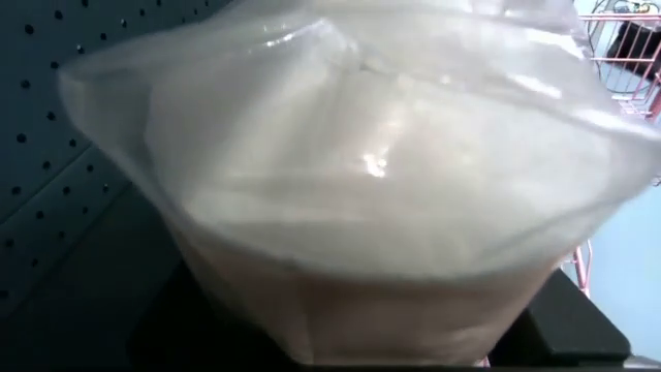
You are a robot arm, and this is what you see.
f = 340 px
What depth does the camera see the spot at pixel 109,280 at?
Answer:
Roughly 0.258 metres
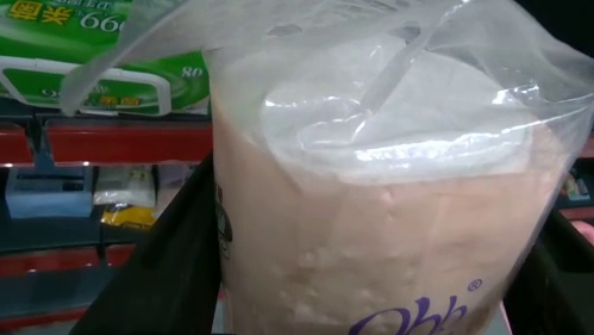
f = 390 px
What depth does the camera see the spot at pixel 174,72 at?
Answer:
Roughly 0.299 metres
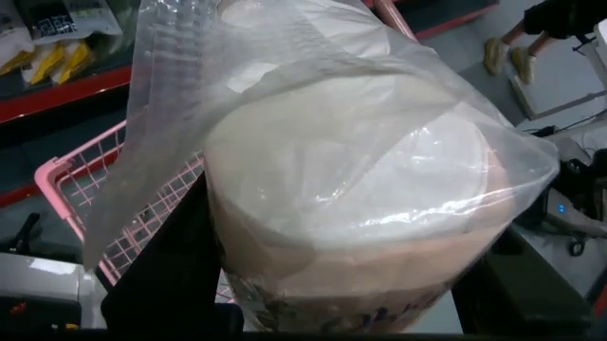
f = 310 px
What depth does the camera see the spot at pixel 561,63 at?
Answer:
Roughly 2.123 metres
